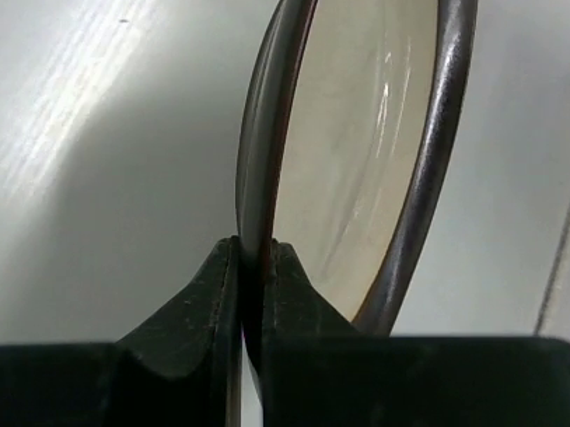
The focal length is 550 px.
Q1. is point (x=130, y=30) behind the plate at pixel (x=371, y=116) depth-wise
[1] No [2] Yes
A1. [2]

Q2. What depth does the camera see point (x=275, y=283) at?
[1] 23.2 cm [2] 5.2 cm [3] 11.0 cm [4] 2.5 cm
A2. [3]

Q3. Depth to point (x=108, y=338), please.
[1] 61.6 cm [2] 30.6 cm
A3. [2]

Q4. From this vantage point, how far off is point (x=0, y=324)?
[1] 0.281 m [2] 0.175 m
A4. [1]

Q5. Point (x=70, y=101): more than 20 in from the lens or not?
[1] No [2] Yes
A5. [1]

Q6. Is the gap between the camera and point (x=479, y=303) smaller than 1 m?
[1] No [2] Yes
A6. [2]

